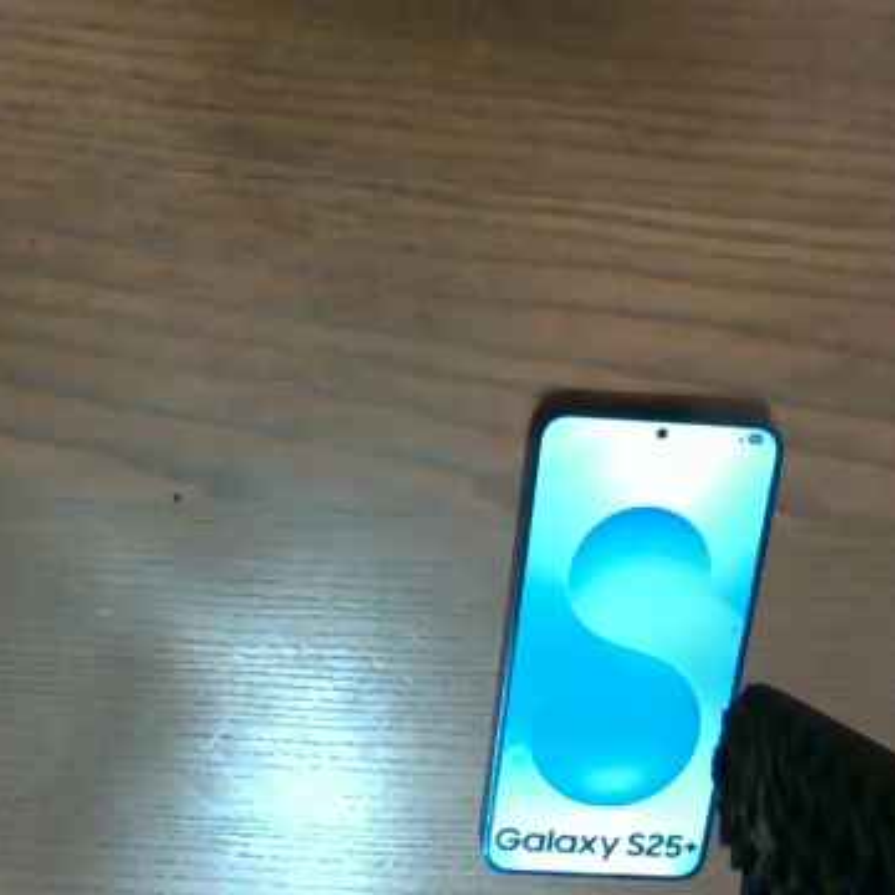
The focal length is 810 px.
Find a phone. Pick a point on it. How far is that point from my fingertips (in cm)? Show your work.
Where the fingertips would meet: at (331, 734), depth ≈ 9.5 cm
Phone: at (650, 481), depth ≈ 24.1 cm
Forward = object depth - fingertip depth = 24.1 - 9.5 = 14.6 cm
Right of the fingertips ≈ 9.4 cm
Down from the fingertips ≈ -2.4 cm
Total distance = sqrt(forward^2 + right^2 + down^2) = sqrt(14.6^2 + 9.4^2 + (-2.4)^2) = 17.5 cm
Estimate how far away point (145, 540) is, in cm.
24.7
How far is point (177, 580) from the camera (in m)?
0.25
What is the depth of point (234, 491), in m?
0.24
